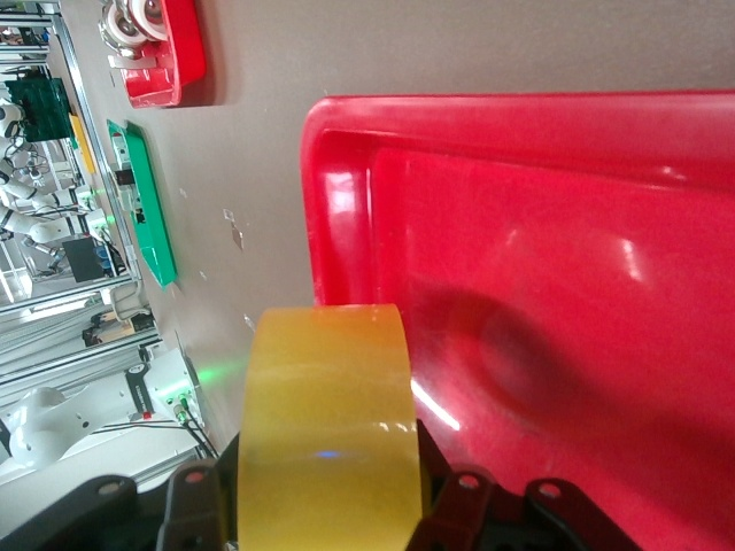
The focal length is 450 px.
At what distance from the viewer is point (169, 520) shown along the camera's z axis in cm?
9.6

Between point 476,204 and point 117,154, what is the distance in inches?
36.37

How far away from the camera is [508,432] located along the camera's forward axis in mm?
195

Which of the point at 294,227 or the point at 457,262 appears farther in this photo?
the point at 294,227

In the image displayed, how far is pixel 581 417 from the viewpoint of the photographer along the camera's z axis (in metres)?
0.159

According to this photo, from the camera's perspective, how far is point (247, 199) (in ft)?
1.330

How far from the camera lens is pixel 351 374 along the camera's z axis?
0.135 m

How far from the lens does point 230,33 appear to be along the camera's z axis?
1.090ft

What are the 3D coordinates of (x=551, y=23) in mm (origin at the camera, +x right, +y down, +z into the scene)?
(53, -75, 129)

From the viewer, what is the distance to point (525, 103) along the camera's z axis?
11.4 centimetres

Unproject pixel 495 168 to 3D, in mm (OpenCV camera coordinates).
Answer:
(45, -39, 160)

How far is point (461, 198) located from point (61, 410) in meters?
1.172

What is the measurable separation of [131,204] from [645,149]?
3.335ft

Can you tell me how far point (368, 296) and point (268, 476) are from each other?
143 millimetres

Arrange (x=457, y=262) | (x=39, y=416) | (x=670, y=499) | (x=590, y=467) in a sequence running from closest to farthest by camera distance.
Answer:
1. (x=670, y=499)
2. (x=590, y=467)
3. (x=457, y=262)
4. (x=39, y=416)

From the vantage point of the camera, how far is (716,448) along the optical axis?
4.86 inches

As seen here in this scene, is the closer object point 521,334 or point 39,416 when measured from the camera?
point 521,334

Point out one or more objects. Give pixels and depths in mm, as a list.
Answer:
- tape (327, 436): 123 mm
- tray (552, 287): 154 mm
